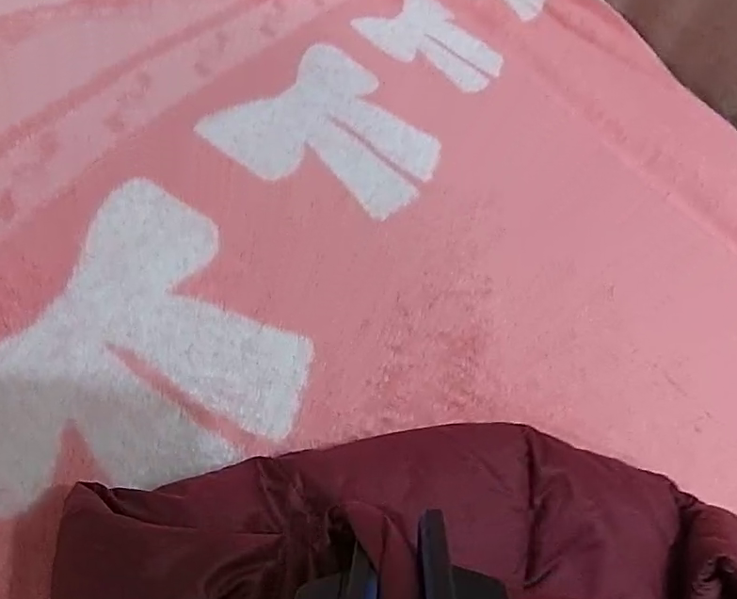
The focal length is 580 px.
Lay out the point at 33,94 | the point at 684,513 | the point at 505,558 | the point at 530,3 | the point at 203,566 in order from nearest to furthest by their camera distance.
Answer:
the point at 203,566 → the point at 505,558 → the point at 684,513 → the point at 33,94 → the point at 530,3

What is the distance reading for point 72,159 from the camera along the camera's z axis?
18.4 cm

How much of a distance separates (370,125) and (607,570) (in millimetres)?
212

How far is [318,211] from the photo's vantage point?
0.22 meters

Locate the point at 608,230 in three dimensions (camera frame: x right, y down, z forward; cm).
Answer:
(13.7, -4.3, 31.4)

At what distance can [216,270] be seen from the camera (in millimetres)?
181

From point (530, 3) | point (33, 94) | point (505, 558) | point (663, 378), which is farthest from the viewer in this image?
point (530, 3)

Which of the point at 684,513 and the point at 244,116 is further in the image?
the point at 244,116

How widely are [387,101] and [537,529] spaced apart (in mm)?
220

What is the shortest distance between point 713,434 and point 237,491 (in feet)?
0.78

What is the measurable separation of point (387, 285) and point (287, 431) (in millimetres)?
73

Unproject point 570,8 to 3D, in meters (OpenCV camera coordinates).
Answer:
(0.179, -0.273, 0.463)

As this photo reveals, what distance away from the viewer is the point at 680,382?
0.26 metres

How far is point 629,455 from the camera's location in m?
0.22

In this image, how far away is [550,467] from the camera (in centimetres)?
15.5

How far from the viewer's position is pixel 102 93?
0.21 m

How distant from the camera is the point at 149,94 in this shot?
221 mm

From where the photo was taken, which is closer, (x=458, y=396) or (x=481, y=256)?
(x=458, y=396)

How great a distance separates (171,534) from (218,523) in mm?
19

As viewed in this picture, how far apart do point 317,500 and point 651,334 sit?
21.2cm

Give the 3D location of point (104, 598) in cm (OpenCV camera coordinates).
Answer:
(-5.3, 5.7, 9.5)

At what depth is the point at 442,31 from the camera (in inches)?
14.27

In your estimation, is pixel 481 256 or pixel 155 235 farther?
pixel 481 256
